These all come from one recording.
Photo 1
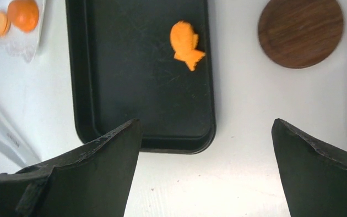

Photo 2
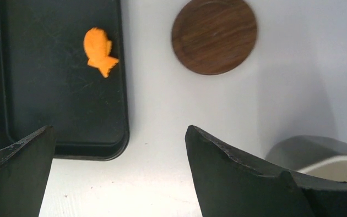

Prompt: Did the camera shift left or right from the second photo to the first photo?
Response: left

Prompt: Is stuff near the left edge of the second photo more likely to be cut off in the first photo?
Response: no

